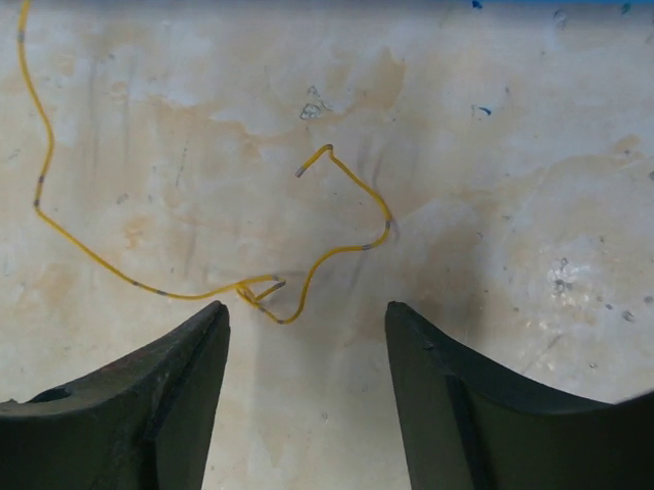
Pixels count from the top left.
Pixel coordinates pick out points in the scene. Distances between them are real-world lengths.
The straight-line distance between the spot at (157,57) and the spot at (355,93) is 8cm.
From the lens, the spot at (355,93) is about 15cm away.
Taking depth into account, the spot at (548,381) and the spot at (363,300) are 6cm apart.
